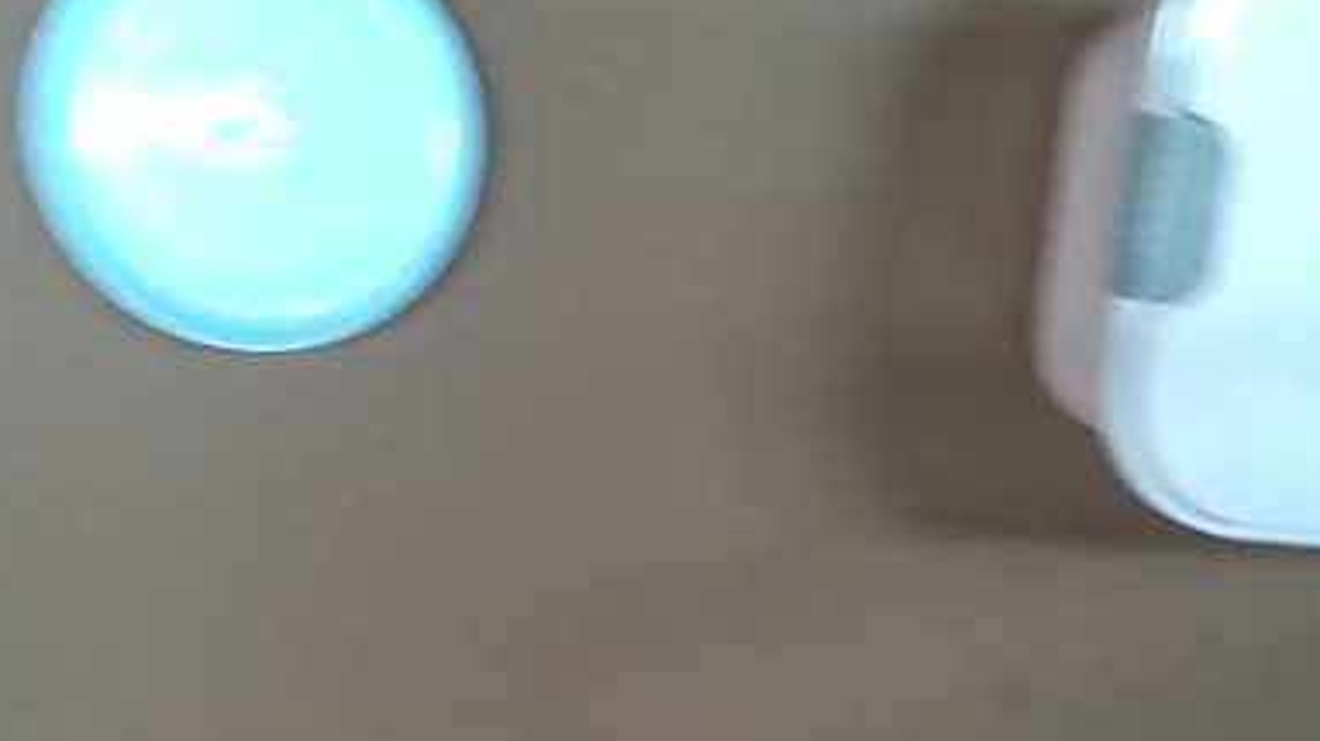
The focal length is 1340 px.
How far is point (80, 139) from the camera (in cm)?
55.8
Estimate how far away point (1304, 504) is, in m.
0.50
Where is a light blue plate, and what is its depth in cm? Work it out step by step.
Location: (249, 115)
Edges: (22, 127), (484, 127)
Size in the image = 484 - 22 = 462 px
Actual size ~ 19.1 cm
Distance from the camera = focal length * actual size / size in the image = 1340 * 19.1 / 462 = 55.4 cm
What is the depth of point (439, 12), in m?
0.56
